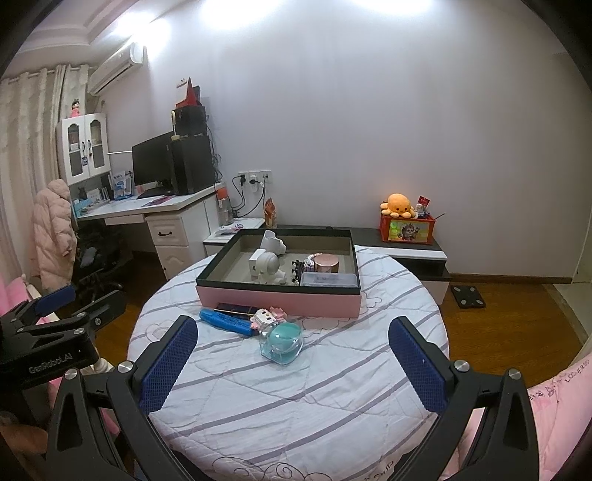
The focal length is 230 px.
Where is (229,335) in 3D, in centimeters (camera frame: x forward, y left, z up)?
(33.2, 9.6, -12.8)

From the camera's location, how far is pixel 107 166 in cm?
171.9

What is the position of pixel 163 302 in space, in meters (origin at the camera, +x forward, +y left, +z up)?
(0.403, 0.258, -0.099)

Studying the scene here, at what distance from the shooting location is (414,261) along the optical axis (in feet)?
3.744

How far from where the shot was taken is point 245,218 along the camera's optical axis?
5.367 feet

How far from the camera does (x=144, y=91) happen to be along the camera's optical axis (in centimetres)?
132.6

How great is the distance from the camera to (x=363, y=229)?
1470 mm

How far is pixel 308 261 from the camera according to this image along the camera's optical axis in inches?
18.45

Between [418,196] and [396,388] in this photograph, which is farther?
[418,196]

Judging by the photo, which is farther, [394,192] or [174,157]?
[394,192]

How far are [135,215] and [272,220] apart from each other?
918 mm

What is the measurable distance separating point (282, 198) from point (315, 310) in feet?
4.187

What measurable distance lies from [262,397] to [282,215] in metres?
1.432

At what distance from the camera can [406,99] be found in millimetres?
1047

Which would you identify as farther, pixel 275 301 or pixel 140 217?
pixel 140 217

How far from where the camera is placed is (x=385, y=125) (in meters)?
1.169

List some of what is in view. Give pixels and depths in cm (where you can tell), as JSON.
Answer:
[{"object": "white quilt", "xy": [303, 400], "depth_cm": 23.1}, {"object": "clear lidded case", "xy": [327, 279]}, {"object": "pink box", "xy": [278, 302], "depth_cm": 36.4}]

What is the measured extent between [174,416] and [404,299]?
1.334ft
